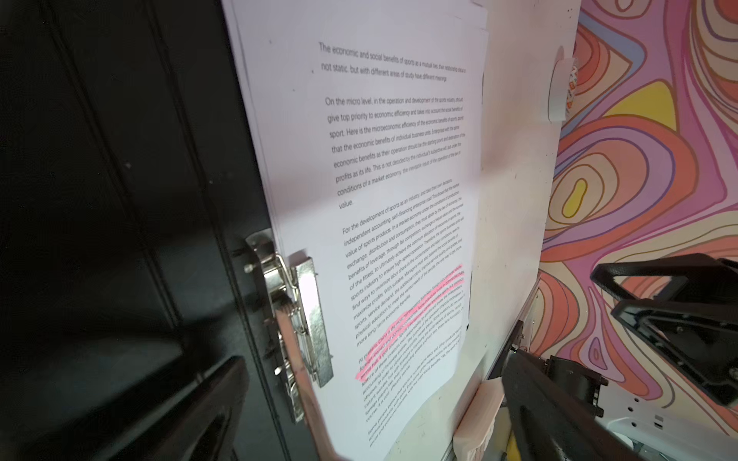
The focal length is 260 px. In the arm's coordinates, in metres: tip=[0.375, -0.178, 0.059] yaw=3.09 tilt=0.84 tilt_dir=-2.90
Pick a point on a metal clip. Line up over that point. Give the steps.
Metal clip: pixel (308, 319)
Going straight down, the gripper lands at: (302, 326)
Offset right in the image ≈ 0.004 m
Offset up in the image ≈ 0.000 m
Image right, in the arm's axes = (cos(yaw), sin(yaw)) = (cos(3.09), sin(3.09)) = (-0.999, 0.052)
Image up, in the arm's axes = (-sin(yaw), cos(yaw)) = (-0.052, -0.999)
Move = offset right × image right + offset up × image up = 0.004 × (-0.999, 0.052) + 0.000 × (-0.052, -0.999) = (-0.004, 0.000) m
Target = tip + move = (0.375, -0.178) + (-0.004, 0.000) = (0.371, -0.178) m
Length of the move = √((-0.004)² + 0.000²) = 0.004 m
Lined up before the move (within 0.02 m)? 0.004 < 0.02, so yes
